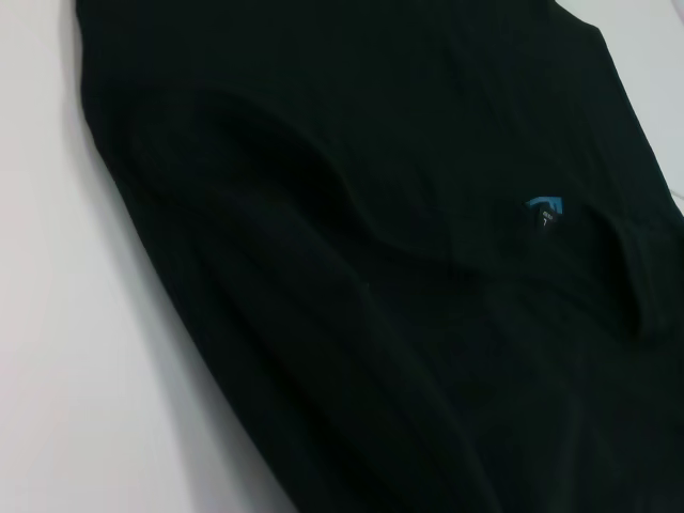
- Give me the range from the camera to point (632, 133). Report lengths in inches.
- The camera is 22 inches from point (632, 133).
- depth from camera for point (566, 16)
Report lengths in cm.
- It's roughly 57 centimeters from the lens.
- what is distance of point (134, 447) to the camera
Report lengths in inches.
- I'd say 7 inches.
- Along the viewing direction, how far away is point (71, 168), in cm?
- Maybe 20 centimeters.
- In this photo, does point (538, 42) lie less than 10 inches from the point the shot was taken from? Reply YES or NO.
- NO
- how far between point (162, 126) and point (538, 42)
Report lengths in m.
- It comes to 0.37 meters.
